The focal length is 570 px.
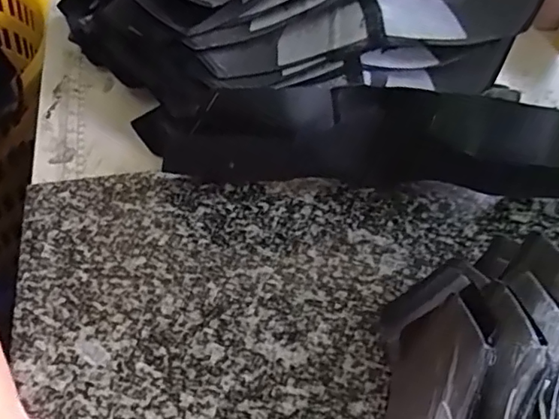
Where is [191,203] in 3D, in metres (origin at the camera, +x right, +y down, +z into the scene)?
(-0.067, -0.005, 0.427)

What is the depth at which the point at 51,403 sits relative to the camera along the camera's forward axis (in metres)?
0.319

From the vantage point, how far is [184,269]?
385 mm

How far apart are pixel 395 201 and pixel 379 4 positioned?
15.3 cm

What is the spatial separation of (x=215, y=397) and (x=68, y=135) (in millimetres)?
285

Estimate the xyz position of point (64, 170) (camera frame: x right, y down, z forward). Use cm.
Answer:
(-17.9, -3.2, 46.9)

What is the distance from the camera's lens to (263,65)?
0.467m

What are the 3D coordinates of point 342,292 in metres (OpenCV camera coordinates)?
(0.041, 0.055, 0.378)

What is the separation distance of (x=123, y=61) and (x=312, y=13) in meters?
0.175

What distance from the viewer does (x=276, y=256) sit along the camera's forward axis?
0.396m

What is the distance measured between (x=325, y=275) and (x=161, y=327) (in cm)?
11.4

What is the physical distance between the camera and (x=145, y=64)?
494 millimetres

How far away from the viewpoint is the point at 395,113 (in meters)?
0.423

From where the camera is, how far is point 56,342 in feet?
1.131

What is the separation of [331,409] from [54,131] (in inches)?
13.52

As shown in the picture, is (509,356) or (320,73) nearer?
(509,356)

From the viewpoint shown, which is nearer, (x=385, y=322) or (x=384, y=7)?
(x=385, y=322)

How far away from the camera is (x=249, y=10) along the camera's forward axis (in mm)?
465

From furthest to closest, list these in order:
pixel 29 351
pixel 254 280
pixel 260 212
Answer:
pixel 260 212, pixel 254 280, pixel 29 351

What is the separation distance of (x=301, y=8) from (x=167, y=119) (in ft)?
0.467

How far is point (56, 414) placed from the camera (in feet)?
1.032

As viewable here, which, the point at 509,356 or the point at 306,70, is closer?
the point at 509,356

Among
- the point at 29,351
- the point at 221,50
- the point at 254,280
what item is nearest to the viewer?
the point at 29,351
